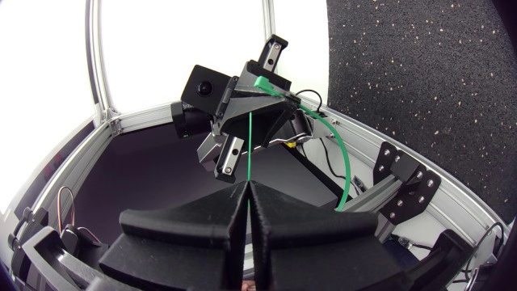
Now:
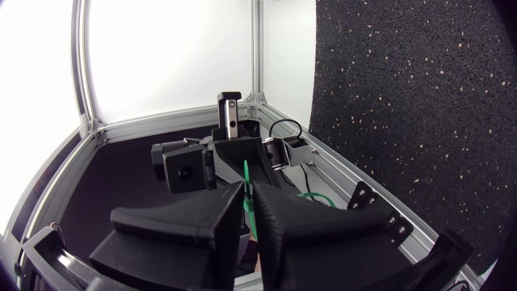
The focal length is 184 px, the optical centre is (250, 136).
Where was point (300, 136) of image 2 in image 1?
[320, 109]
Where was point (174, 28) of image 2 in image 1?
[188, 18]
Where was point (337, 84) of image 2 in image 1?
[351, 55]
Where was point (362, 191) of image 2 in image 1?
[387, 151]
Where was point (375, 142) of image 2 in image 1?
[393, 103]
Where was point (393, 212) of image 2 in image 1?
[419, 167]
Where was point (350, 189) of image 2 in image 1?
[374, 152]
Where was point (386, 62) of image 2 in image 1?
[393, 29]
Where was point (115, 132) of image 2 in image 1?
[130, 120]
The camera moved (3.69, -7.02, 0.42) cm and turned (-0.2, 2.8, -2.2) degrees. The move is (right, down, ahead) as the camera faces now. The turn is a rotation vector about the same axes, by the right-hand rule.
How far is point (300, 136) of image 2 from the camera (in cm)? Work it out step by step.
In image 1: (320, 109)
Lens distortion: small
Without the rotation = (320, 109) rotated by (0.2, -2.8, 2.2) degrees = (311, 111)
Shift in y = 111 - 136 = -25 px
Pixels from centre = 111 - 136 = -25 px
Depth = (focal length × move down - pixels from centre × move ahead) / shift = (184 × (-7.02) - (-25) × 0.42) / (-25) = (-1291.68 - (-10.5)) / (-25) = -1281.18 / (-25) = 51.2 cm
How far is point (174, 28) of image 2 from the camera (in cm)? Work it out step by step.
In image 1: (188, 18)
Lens distortion: too large to triangulate
Depth by eye ≈ 58.2 cm
